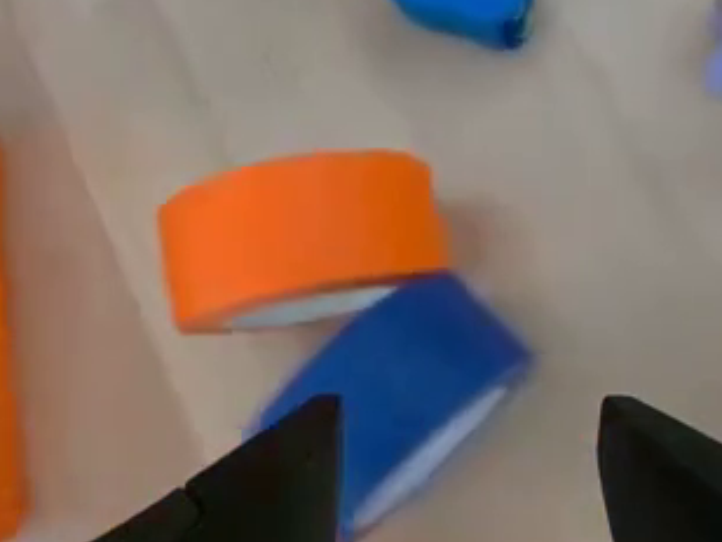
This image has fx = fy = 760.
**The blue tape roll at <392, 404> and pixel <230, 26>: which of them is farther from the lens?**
Of the two, the blue tape roll at <392, 404> and pixel <230, 26>, the farther is pixel <230, 26>.

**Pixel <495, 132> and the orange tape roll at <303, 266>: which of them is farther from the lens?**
Of the two, pixel <495, 132> and the orange tape roll at <303, 266>, the farther is pixel <495, 132>.

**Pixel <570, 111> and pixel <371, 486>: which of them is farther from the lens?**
Of the two, pixel <570, 111> and pixel <371, 486>, the farther is pixel <570, 111>.

